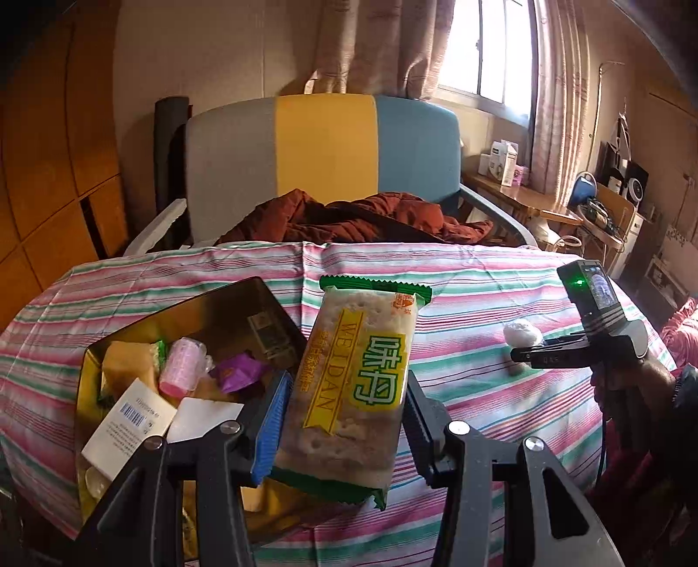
Question: Depth to the cracker packet at x=356, y=384, please. Give it in m.
Answer: 0.102

Question: Depth to point x=379, y=132, please. Give it in m.
Answer: 0.871

Question: Depth to point x=254, y=123, please. Give it in m.
Answer: 0.802

Question: Depth to point x=540, y=285, please. Give it in m.
Answer: 0.455

Question: Depth to point x=141, y=294, please. Give it in m.
Answer: 0.395

Question: Depth to point x=467, y=443, please. Give it in m.
Answer: 0.066

Question: please estimate depth for point x=180, y=389
Give it in m.
Answer: 0.236

Question: how far away is point x=309, y=469 from the camera in this shot
Give it in m.
Answer: 0.083

